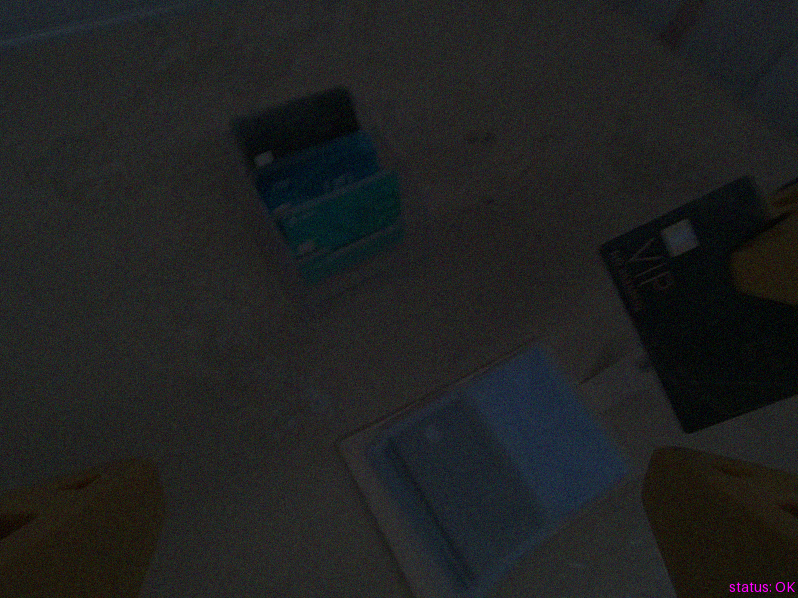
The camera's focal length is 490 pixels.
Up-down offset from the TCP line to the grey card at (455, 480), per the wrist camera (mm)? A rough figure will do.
148 down
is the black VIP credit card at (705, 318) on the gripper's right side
yes
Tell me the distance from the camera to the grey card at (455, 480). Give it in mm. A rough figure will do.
281
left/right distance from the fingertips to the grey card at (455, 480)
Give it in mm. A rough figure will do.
34 right
